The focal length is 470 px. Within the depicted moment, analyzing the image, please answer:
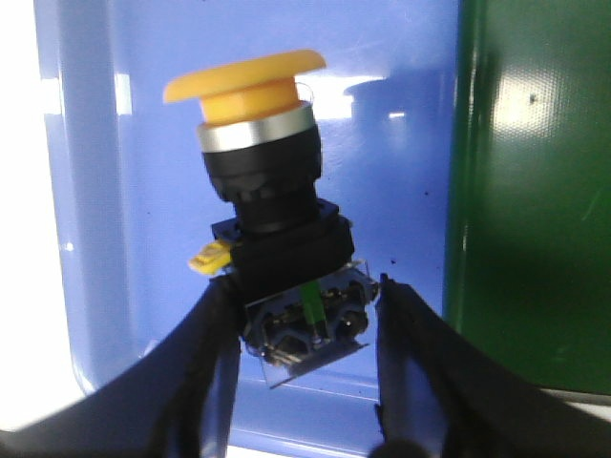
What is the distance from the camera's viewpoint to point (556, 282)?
172mm

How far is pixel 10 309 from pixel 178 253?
148mm

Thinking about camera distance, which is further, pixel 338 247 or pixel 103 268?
pixel 103 268

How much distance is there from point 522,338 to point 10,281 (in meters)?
0.323

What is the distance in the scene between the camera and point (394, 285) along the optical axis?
115 mm

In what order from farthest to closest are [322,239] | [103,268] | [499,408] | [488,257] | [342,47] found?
[103,268] > [342,47] > [488,257] > [322,239] > [499,408]

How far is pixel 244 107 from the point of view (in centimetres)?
10.3

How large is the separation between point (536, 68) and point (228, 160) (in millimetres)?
116

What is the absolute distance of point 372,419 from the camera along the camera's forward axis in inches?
10.36

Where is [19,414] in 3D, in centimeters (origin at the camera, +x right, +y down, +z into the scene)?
(-21.6, 15.6, 35.4)

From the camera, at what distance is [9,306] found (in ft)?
1.094

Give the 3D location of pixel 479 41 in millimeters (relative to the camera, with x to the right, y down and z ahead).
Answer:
(63, -61, 172)

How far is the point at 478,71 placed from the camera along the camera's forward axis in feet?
0.569

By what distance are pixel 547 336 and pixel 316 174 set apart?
0.123 meters

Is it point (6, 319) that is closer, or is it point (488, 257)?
point (488, 257)

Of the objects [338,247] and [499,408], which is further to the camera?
[338,247]

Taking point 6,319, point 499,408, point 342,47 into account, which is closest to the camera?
point 499,408

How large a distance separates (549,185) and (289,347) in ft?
0.362

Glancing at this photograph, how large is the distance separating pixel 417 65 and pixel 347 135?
1.89 inches

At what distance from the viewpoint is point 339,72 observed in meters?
0.238

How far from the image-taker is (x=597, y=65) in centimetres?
15.5

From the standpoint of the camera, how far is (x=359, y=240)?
0.256m

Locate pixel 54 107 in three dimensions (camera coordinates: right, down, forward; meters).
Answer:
(-0.134, -0.053, 0.251)
